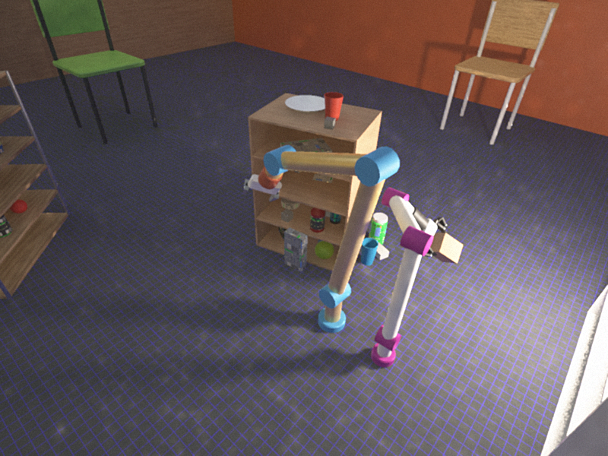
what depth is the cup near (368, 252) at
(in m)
1.62
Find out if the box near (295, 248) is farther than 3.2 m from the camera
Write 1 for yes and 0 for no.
0
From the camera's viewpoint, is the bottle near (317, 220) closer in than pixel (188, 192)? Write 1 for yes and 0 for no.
1
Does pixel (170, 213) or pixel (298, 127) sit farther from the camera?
pixel (170, 213)
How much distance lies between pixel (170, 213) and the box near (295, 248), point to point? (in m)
0.76
